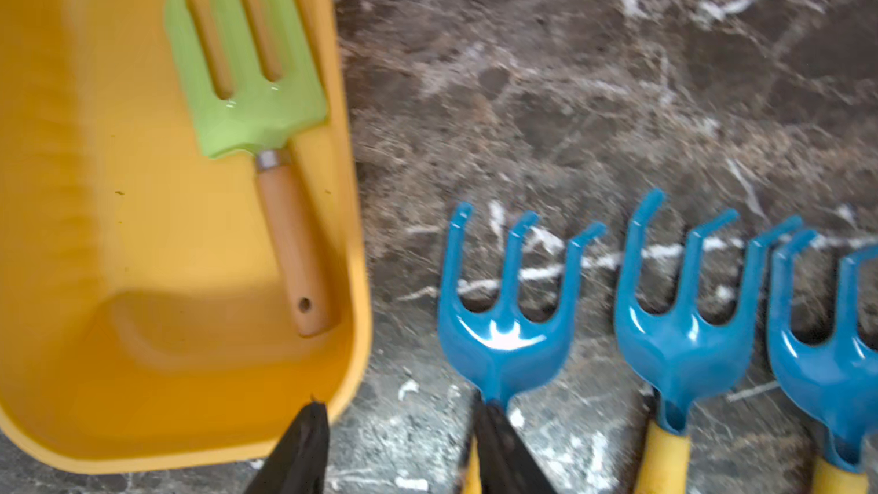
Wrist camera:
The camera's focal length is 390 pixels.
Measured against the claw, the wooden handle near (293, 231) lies left.
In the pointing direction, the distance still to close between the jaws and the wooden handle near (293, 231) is 9.9 cm.
